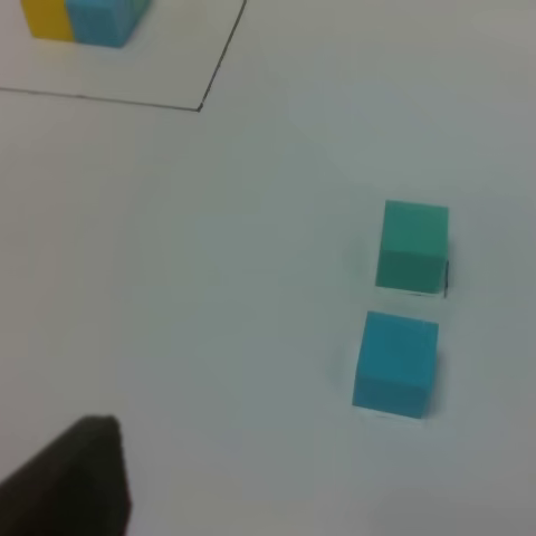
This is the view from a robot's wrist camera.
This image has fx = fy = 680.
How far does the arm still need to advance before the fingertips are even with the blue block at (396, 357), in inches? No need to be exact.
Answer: 8 in
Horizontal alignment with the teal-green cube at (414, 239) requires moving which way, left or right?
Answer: Right
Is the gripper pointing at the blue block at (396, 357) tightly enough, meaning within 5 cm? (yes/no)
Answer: No
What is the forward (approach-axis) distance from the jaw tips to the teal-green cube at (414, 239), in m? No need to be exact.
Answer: 0.29 m
